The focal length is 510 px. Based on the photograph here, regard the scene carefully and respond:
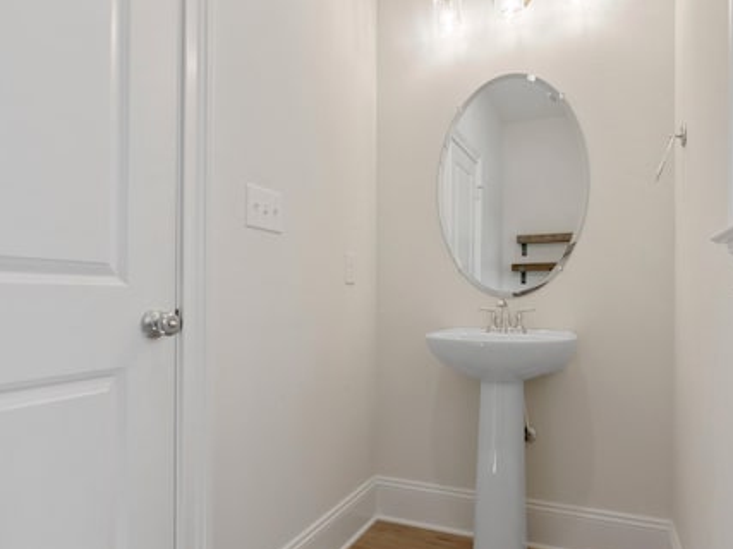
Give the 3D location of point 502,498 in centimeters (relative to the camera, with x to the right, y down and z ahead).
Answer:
(47, 77, 166)

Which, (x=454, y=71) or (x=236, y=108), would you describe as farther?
(x=454, y=71)

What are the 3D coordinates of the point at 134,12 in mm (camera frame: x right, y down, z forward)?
(-476, -539, 1122)

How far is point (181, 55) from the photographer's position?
1.22m

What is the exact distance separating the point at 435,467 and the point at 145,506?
1.26 meters

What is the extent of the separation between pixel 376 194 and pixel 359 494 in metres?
1.27

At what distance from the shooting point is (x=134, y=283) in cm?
109

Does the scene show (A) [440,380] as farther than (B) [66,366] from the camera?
Yes

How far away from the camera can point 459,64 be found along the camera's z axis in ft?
6.95

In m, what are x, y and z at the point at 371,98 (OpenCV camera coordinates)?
(0.03, -0.75, 2.23)

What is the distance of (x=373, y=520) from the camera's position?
6.83 feet

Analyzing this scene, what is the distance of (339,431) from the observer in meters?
1.87

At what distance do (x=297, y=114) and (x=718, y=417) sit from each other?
1.42m

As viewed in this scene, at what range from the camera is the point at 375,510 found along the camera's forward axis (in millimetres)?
2110

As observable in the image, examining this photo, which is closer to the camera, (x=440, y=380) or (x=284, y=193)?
(x=284, y=193)

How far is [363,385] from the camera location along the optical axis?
2.07 metres

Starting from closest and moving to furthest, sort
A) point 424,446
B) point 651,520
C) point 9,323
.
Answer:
point 9,323 → point 651,520 → point 424,446

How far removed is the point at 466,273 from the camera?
2045 millimetres

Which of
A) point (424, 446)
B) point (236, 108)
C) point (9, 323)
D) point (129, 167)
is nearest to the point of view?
point (9, 323)

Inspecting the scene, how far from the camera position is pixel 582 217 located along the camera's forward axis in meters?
1.89

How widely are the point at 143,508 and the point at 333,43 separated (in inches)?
64.2

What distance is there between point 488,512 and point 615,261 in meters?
1.01

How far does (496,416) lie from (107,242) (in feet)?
4.23
